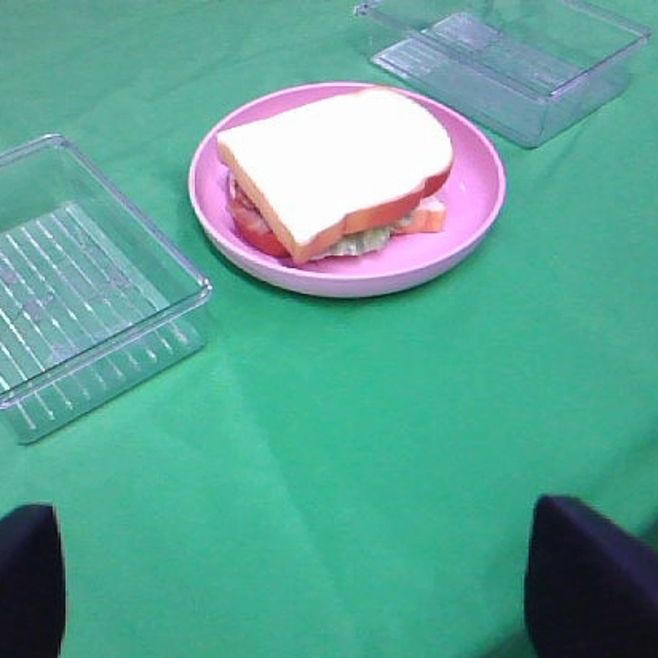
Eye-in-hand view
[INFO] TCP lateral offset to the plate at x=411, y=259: Right: 82 mm.
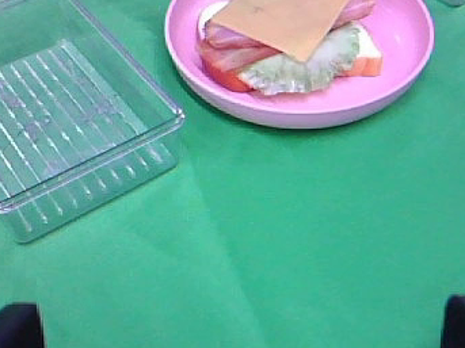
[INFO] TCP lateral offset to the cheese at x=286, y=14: Right: 43 mm.
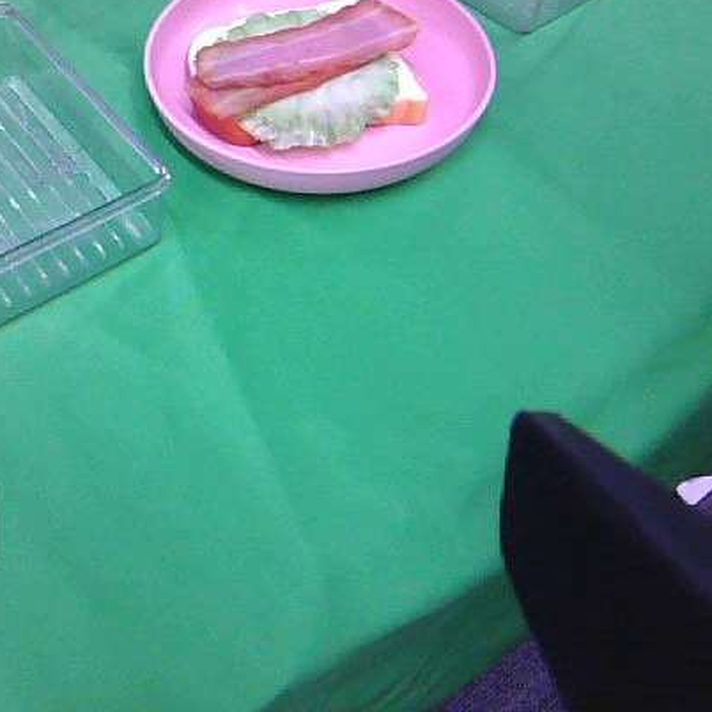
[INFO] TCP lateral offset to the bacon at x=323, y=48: Right: 55 mm.
